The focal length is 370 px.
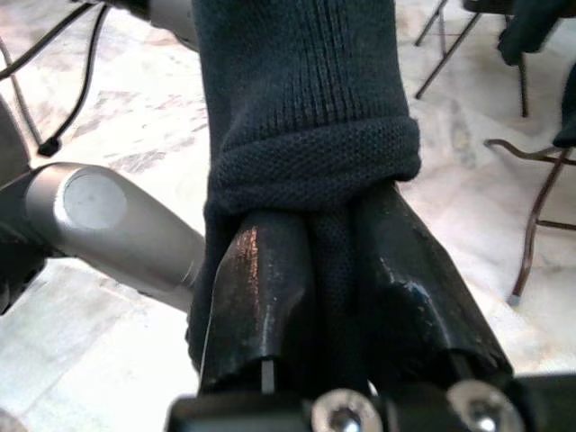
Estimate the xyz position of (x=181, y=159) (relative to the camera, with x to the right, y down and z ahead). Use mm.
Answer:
(-342, -173, 1170)

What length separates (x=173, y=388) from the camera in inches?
32.70

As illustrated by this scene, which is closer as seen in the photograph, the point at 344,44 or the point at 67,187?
the point at 344,44

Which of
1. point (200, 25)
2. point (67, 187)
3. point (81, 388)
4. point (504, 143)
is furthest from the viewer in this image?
point (504, 143)

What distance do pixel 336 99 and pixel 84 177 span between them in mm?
306

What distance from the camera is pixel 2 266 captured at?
0.905 feet

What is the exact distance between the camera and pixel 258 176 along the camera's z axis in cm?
7.0

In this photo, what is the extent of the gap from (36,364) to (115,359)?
0.19 metres

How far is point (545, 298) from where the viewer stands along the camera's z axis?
0.92 m

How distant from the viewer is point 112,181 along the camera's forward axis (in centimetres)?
32.5

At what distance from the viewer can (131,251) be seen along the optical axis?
1.070 feet

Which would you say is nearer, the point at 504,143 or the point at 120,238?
the point at 120,238

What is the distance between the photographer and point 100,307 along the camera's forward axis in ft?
3.04

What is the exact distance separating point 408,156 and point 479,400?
0.151 feet

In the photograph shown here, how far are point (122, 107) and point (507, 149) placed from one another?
4.258 feet

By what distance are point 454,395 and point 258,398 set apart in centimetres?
3.4

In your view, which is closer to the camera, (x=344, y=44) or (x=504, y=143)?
(x=344, y=44)

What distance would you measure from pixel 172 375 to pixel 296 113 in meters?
0.91

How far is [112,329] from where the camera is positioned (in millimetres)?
899

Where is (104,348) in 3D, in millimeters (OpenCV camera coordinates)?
(-443, 329, 877)

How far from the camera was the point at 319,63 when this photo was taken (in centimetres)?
7.2

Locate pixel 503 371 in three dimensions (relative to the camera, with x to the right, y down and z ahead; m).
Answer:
(0.043, 0.031, 0.071)

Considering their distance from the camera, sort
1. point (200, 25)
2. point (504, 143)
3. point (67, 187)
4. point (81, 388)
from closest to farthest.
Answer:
point (200, 25) → point (67, 187) → point (81, 388) → point (504, 143)
